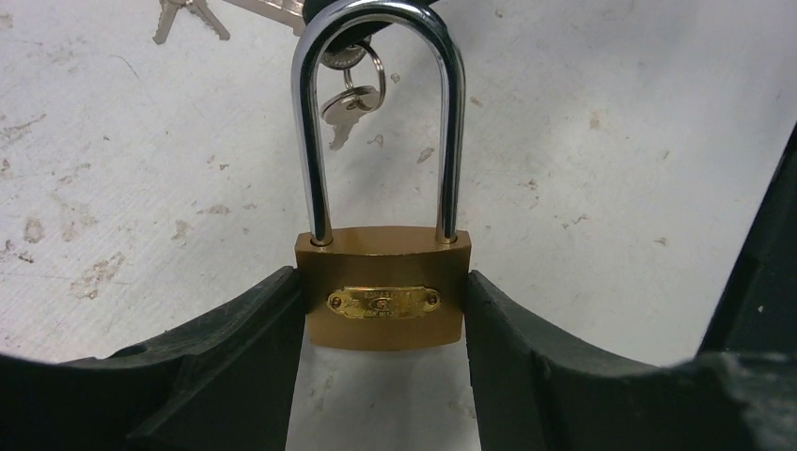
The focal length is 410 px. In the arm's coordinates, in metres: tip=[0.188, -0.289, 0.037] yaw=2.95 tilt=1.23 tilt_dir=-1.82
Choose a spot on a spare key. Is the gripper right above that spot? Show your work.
Spare key: pixel (350, 99)
Going straight down, the gripper lands at: (382, 276)
Error right in the picture ~ -0.016 m
Error up in the picture ~ 0.045 m
Picture right, in the arm's axes = (cos(yaw), sin(yaw)) = (cos(2.95), sin(2.95)) = (-0.982, 0.190)
Picture up, in the arm's axes = (-sin(yaw), cos(yaw)) = (-0.190, -0.982)
Move = error right * picture right + error up * picture up = -0.016 * (-0.982, 0.190) + 0.045 * (-0.190, -0.982) = (0.007, -0.047) m
New position = tip + move = (0.188, -0.289) + (0.007, -0.047) = (0.195, -0.336) m
Length of the move = sqrt(0.007**2 + (-0.047)**2) = 0.048 m
Lined up (within 0.02 m)? 0.048 >= 0.02, so no
